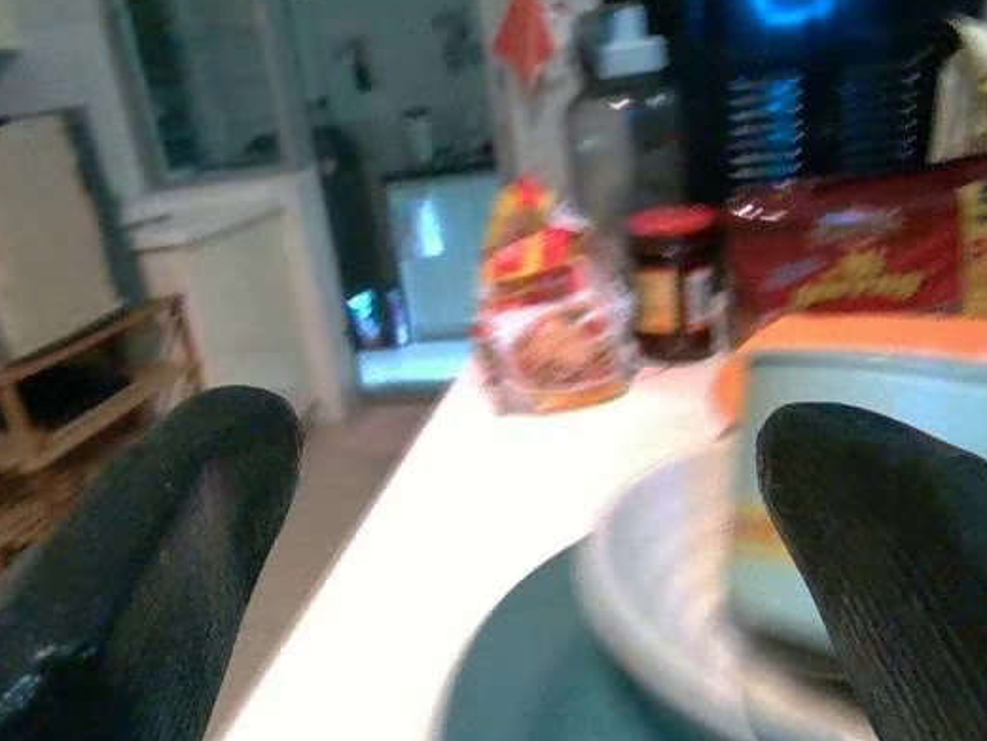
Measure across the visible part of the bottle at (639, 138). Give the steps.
Physical span ≈ 8.5 cm
Opposite edges: (569, 142), (681, 137)
Span in pixels = √((681 - 569)² + (142 - 137)²) = 112 px
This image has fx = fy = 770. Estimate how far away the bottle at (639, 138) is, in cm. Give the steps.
Distance from the camera = focal length · physical span / span in pixels = 770 · 8.5 / 112 = 58.4 cm
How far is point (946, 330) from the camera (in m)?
0.41
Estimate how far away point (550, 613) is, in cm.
27.3
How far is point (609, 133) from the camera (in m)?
0.58
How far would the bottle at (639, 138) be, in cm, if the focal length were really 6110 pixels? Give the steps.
Distance from the camera = focal length · physical span / span in pixels = 6110 · 8.5 / 112 = 463.7 cm
